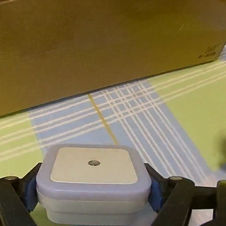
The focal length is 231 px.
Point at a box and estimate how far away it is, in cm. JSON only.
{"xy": [80, 45], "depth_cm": 18.9}
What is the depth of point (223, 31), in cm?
24.7
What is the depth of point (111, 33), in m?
0.190
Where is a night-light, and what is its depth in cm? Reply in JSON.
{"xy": [93, 178], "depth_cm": 11.1}
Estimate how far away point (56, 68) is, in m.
0.201
